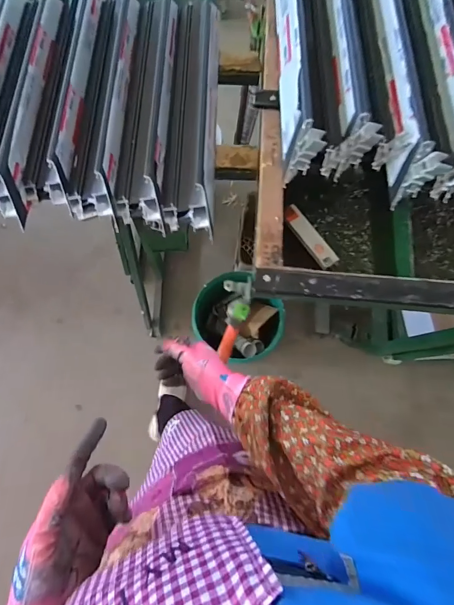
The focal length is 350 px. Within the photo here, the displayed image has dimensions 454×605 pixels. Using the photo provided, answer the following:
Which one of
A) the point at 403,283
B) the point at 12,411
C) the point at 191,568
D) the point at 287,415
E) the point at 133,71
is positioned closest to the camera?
the point at 191,568

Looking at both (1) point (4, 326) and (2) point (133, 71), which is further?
(1) point (4, 326)

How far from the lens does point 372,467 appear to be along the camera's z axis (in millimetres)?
358

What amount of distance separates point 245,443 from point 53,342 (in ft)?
3.808

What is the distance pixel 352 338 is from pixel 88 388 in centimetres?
98.8

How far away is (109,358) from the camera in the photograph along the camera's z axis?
133.2 cm

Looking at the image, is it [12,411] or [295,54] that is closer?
[295,54]

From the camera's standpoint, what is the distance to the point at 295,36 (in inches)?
21.66

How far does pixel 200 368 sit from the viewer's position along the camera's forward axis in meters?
0.481

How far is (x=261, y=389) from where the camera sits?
0.436 meters

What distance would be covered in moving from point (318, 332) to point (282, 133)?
0.887 meters

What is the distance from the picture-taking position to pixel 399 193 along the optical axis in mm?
546

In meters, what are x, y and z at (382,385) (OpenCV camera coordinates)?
(0.535, 0.283, 1.306)

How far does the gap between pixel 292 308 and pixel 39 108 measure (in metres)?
1.040

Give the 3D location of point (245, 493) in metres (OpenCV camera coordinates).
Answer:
(0.017, 0.205, 0.405)

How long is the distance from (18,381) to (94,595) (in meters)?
1.311

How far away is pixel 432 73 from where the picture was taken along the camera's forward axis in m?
0.587

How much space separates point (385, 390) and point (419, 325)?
1.025 feet

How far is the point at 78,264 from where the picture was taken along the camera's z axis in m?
1.357

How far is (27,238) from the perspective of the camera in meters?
1.324

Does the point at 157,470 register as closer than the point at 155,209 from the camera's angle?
No

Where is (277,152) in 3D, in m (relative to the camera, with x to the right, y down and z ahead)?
(0.084, -0.256, 0.582)

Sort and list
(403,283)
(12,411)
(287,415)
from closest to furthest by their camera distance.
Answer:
(287,415) → (403,283) → (12,411)
